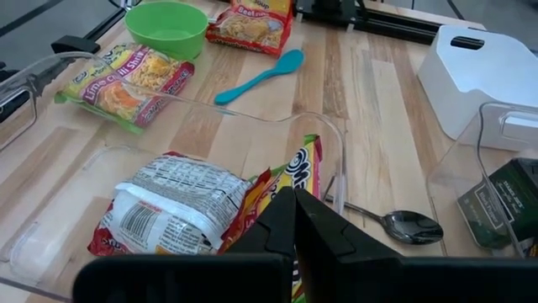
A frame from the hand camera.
(1) To come in line with the gripper, should the tray at 70,154 be moved right or left in this photo?
Solution: Right.
(2) Along the image's horizontal axis, which side of the jaws does the red-and-yellow noodle packet at 250,28 fall on?
Solution: Left.
(3) Tell me whether the tray at 70,154 has to head closer to the camera or farther from the camera to reach the red-and-yellow noodle packet at 250,28.
Solution: Farther.
(4) If someone slid the red-and-yellow noodle packet at 250,28 over to the tray at 70,154, would it travel up or down in the frame?
Solution: Down.
